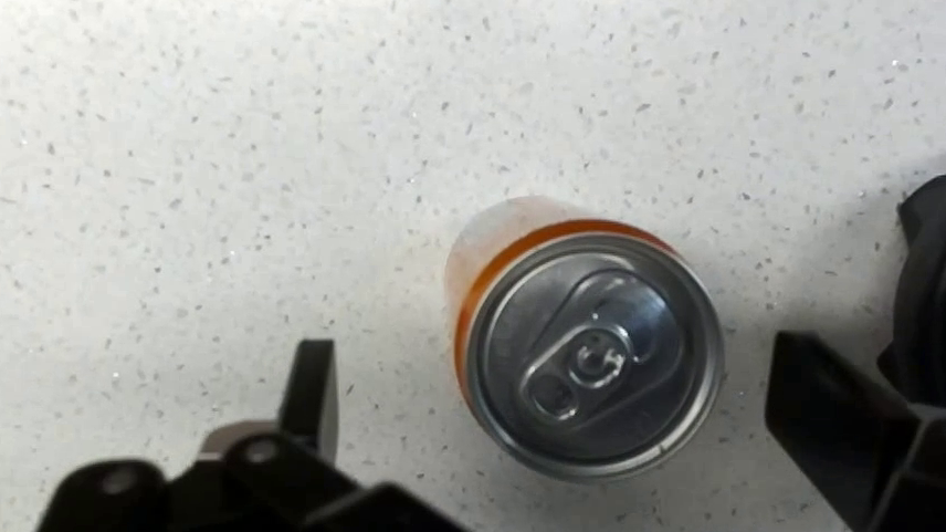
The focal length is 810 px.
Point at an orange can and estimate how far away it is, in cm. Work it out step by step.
Pixel: (584, 320)
Endpoints: (453, 350), (717, 320)
Apparent size = sqrt((717 - 453)^2 + (350 - 320)^2) = 266 px
True size: about 5.6 cm
Depth = focal length * true size / apparent size = 810 * 5.6 / 266 = 17.1 cm
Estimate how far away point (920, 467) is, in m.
0.109
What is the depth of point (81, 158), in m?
0.271
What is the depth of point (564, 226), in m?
0.172
